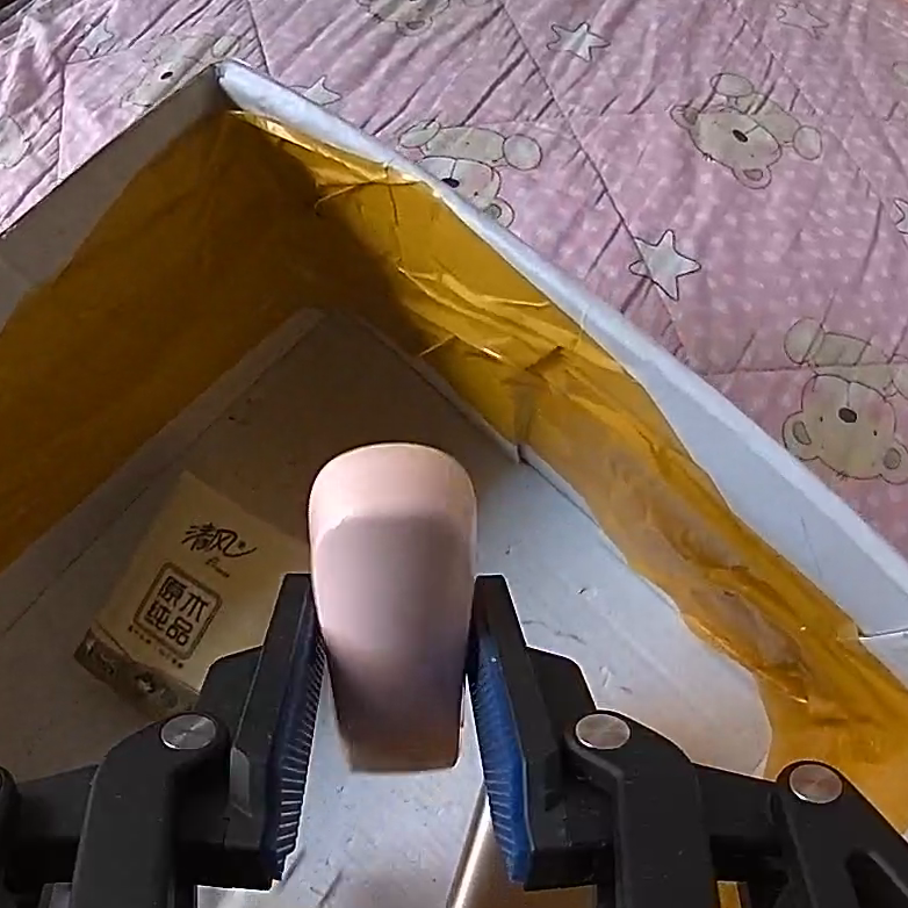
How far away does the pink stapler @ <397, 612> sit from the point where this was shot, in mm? Estimated at 99 millimeters.
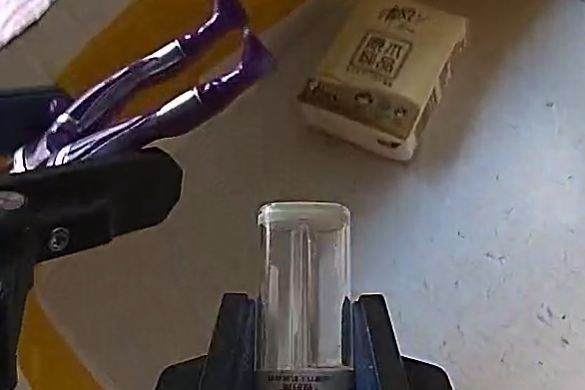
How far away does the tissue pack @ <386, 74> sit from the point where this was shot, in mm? Estimated at 266 millimeters.
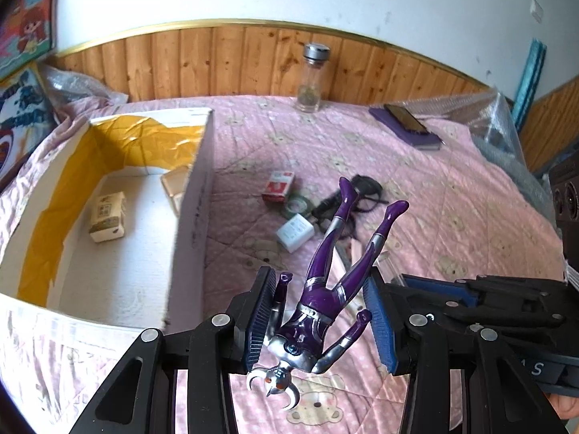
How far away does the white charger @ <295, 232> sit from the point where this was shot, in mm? Estimated at 309 millimeters.
